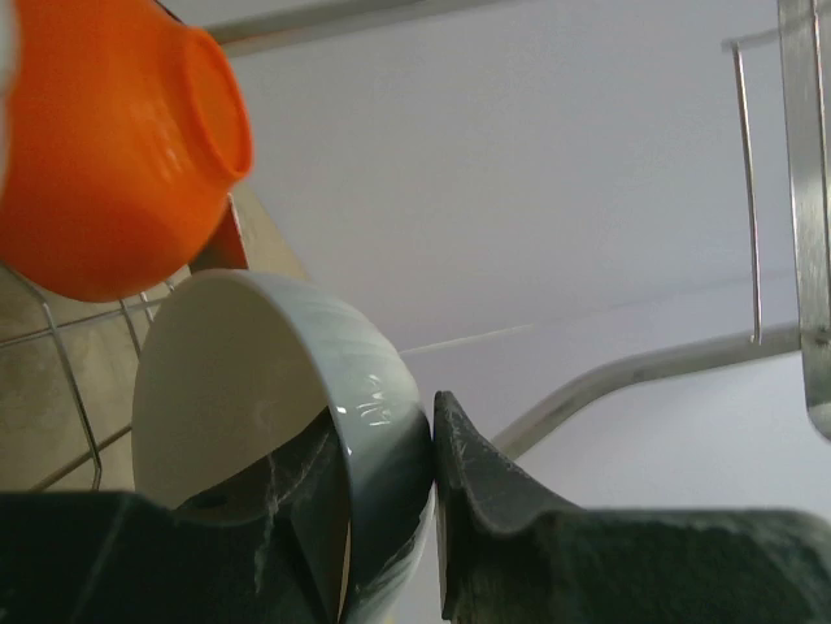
Input: If this photo were cut into a left photo and a right photo, which one, right or left, would the orange bowl at [131, 150] mostly be missing from?
Output: right
Input: Which vertical line of a 3x3 composition grid lies farther from the orange bowl at [131, 150]: left or right?
Output: right
